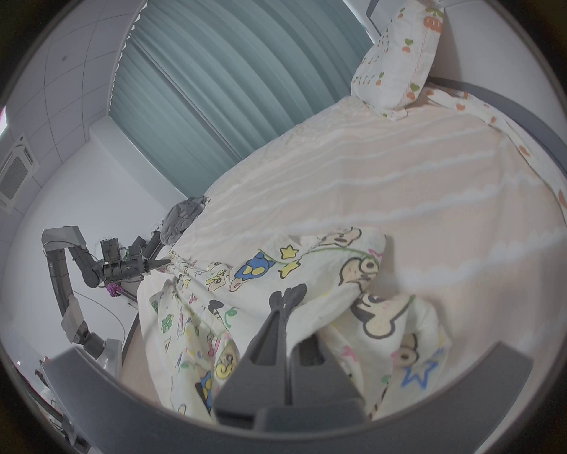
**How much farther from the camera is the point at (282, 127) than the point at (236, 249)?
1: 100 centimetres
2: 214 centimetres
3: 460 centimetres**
1

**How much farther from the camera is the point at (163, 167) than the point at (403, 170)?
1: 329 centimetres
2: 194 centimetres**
2

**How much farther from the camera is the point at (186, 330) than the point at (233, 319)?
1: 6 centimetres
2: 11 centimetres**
1

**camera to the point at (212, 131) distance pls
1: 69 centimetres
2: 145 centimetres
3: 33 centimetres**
2

